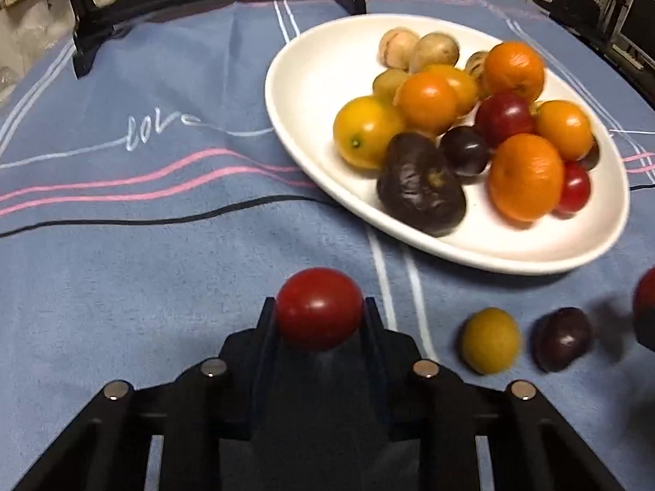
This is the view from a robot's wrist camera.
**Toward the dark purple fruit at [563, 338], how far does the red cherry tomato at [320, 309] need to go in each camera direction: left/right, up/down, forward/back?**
right by 10.6 cm; down by 2.3 cm; forward by 0.4 cm

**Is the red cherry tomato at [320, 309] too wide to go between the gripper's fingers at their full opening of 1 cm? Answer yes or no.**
yes

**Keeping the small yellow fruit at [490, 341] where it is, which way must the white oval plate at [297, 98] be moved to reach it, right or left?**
right

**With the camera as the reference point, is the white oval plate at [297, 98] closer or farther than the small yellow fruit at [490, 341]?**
farther

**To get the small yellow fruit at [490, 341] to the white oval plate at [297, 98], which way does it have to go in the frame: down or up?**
up

